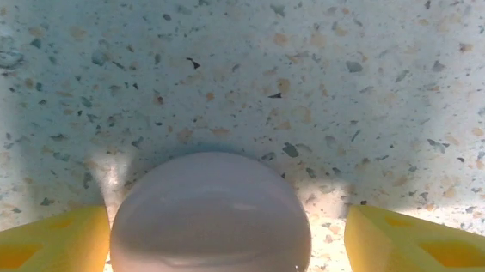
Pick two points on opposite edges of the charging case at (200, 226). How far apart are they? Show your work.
Real size ≈ 4.6 cm
Edge pixels: (112, 226), (309, 226)
Apparent size = 309 - 112 = 197 px
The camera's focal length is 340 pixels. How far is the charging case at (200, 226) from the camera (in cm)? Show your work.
Distance from the camera = focal length * real size / apparent size = 340 * 4.6 / 197 = 7.9 cm
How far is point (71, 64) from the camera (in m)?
0.078
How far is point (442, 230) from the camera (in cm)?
7.3
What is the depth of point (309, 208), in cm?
9.6
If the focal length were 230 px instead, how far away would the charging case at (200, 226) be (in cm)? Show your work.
Distance from the camera = focal length * real size / apparent size = 230 * 4.6 / 197 = 5.4 cm
